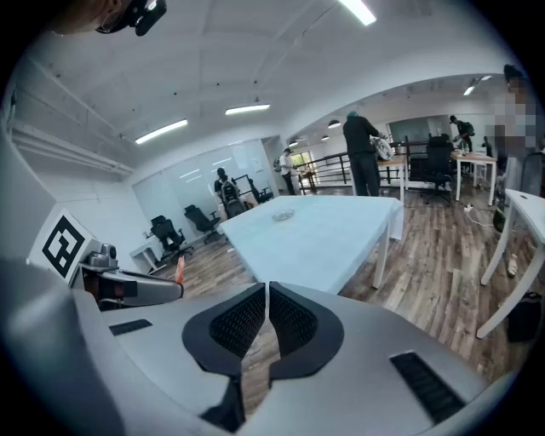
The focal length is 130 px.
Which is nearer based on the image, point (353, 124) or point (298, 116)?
point (353, 124)

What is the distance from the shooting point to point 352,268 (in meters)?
0.349

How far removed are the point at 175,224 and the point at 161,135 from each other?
8.442 ft

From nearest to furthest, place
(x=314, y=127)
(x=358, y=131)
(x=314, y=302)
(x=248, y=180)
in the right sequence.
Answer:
(x=314, y=302)
(x=358, y=131)
(x=248, y=180)
(x=314, y=127)

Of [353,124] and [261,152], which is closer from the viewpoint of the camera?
[353,124]

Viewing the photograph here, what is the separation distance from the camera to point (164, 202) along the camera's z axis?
9.754 ft

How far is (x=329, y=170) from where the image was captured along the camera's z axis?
382.6 cm

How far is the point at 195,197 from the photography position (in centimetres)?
335.6

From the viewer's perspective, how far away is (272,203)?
53.30 inches

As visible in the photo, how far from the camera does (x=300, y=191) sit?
4.426m

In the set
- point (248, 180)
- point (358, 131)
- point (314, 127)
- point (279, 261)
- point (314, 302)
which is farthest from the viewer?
point (314, 127)

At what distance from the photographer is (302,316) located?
65 millimetres

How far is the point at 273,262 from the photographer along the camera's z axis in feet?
1.566

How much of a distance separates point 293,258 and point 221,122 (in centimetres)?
451.8

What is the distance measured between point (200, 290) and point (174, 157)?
3481mm

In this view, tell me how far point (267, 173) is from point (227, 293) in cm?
457.5

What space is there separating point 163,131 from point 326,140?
5.217 m

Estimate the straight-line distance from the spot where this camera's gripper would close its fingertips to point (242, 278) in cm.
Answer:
161.9

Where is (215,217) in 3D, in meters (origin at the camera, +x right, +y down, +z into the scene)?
(-1.542, -0.024, 3.460)

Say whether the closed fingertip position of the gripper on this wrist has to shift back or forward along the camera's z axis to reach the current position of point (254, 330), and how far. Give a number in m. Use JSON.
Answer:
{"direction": "back", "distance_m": 0.026}

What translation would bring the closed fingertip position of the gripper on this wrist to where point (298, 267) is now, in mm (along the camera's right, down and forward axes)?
(100, 112, 304)

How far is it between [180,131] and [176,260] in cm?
349.4

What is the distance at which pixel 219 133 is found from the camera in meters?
3.356

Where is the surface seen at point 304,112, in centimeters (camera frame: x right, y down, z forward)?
(101.5, -318.7, 318.4)

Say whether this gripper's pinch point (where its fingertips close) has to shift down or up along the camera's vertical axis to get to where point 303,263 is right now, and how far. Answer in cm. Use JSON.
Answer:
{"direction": "down", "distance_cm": 10.1}

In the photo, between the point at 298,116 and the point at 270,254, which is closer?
the point at 270,254

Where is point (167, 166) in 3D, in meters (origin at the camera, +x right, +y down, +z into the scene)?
(-2.853, -1.436, 2.856)
